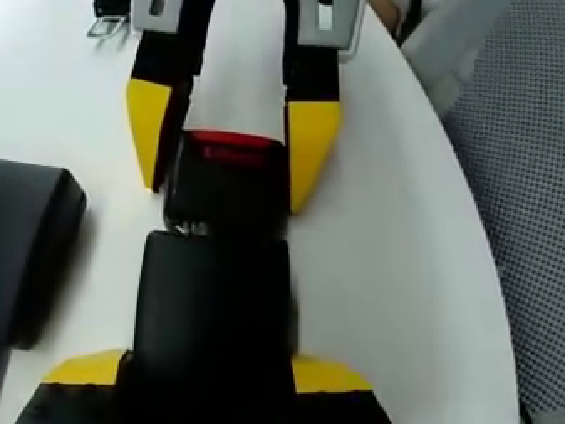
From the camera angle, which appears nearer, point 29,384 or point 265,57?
point 29,384

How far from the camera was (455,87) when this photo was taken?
243mm

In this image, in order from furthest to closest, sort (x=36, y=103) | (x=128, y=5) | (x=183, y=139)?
1. (x=128, y=5)
2. (x=36, y=103)
3. (x=183, y=139)

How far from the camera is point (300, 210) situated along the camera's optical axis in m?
0.168

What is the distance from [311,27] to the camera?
131 millimetres

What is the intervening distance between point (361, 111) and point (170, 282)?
161mm

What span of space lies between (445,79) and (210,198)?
0.221 m

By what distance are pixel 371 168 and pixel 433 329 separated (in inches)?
3.54

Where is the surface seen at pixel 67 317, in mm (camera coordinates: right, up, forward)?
(-84, -45, 120)

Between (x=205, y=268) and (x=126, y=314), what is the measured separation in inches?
1.91

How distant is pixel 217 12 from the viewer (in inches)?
9.84

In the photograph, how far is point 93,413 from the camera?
0.217ft

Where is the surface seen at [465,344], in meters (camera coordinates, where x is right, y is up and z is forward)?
(0.092, -0.064, 0.149)

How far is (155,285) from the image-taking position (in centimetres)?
10.3

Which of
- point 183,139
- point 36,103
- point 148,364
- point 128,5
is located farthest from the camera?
point 128,5

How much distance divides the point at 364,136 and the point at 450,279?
9.3 centimetres

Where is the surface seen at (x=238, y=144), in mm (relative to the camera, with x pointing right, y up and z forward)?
(-18, 27, 143)

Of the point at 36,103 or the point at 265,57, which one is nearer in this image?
the point at 36,103

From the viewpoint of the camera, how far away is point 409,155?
20.2cm

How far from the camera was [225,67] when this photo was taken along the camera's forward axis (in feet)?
0.697

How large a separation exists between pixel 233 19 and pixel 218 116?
0.113 metres

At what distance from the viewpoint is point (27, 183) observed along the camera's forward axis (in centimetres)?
11.3

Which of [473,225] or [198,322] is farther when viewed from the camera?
[473,225]
